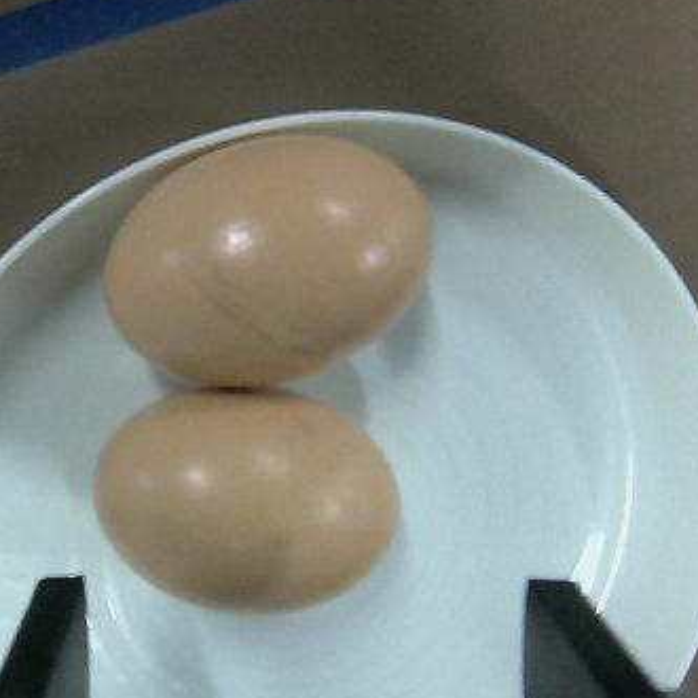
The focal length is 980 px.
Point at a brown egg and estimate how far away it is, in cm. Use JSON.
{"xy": [240, 498], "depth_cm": 17.0}
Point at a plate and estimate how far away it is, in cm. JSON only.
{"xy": [542, 402], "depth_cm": 21.8}
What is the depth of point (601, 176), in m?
0.213
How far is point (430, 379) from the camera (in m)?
0.211
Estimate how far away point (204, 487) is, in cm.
16.9
